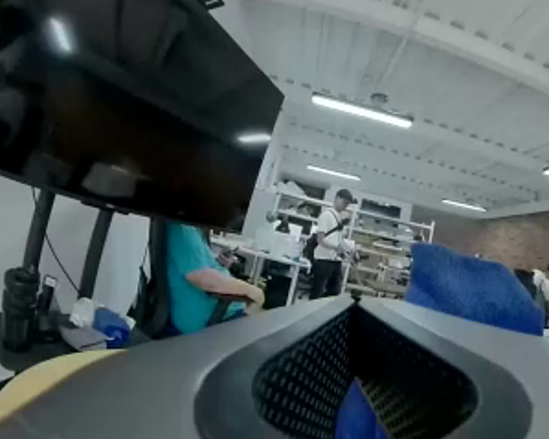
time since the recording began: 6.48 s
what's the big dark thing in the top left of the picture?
a large flat screen
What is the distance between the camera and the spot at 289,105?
~406 cm
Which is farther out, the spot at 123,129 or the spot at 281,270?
the spot at 281,270
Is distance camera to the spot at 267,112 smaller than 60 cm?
no
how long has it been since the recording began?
it's been 6.48 s since the recording began.
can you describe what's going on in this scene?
it's an indoor workspace with a white ceiling, strip lights and shelves along the back. one person in a teal top is seated on the left, partly hidden, and another in a cap is standing further back. up close there's a grey surface with a dark mesh-lined opening and some blue fabric.
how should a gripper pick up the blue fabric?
pinch a fold and lift gently
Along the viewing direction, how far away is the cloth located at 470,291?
~12 cm
